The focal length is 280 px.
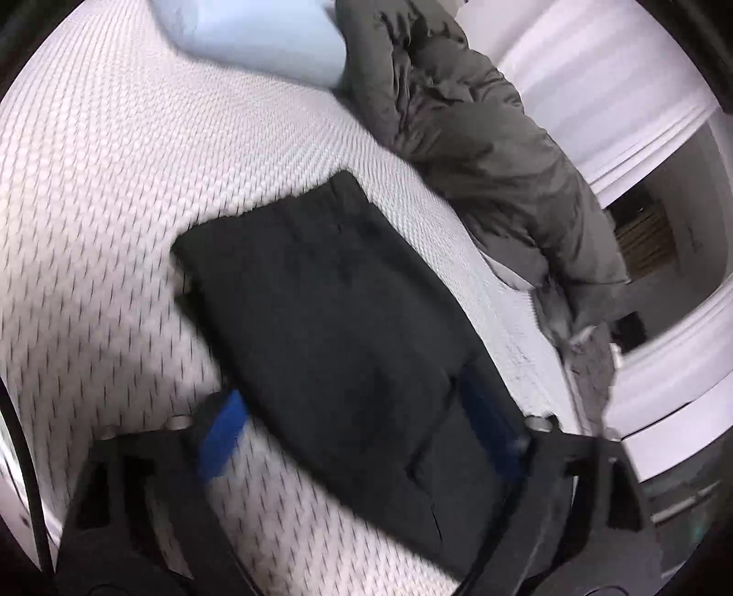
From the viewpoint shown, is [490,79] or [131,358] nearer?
[131,358]

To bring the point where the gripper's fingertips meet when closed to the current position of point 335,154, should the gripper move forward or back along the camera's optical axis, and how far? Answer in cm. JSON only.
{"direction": "forward", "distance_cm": 18.5}

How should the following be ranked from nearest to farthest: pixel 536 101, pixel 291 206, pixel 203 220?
1. pixel 203 220
2. pixel 291 206
3. pixel 536 101

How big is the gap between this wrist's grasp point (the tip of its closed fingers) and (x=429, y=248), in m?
0.259

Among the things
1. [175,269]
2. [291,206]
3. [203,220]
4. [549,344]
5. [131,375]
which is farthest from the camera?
[549,344]

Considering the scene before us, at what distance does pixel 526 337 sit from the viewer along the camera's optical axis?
506mm

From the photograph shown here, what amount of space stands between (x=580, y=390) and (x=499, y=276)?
0.473 meters

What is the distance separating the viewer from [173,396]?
0.097 meters

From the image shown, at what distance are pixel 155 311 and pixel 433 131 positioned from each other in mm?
505

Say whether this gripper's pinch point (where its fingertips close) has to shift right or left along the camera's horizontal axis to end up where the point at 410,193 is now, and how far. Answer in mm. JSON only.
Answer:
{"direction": "right", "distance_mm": 79}

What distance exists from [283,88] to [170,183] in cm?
29.7

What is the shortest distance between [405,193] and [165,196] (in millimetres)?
339

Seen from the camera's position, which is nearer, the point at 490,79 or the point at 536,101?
the point at 490,79

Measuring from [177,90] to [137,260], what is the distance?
0.198 m

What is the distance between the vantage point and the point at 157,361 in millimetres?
98

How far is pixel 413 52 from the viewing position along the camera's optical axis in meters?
0.462

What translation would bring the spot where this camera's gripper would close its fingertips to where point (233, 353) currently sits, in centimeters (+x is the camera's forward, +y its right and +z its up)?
(-1.1, -5.7, 0.7)

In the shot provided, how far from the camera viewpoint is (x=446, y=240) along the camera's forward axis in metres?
0.420

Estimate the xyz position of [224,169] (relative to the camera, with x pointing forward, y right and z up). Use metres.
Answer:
(0.178, -0.099, 0.090)

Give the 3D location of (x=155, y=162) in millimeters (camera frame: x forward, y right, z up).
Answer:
(137, -134, 86)

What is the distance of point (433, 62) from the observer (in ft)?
1.486

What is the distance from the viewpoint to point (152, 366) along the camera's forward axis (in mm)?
95

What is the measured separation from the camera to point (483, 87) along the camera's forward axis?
0.432 meters

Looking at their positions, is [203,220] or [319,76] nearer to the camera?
[203,220]

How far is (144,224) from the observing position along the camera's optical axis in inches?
4.66

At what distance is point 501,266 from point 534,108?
1677mm

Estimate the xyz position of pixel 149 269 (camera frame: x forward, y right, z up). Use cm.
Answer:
(11.2, -10.3, 1.1)
